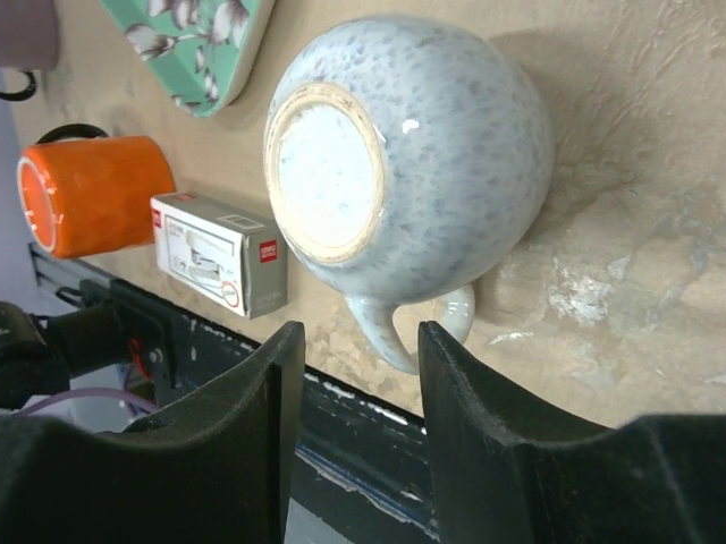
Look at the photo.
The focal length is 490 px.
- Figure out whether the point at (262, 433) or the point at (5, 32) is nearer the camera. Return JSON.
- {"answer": "point at (262, 433)"}
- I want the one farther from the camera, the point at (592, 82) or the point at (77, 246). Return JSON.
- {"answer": "point at (77, 246)"}
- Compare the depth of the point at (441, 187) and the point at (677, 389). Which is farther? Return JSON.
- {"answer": "point at (677, 389)"}
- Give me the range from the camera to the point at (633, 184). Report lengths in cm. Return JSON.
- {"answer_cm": 17.0}
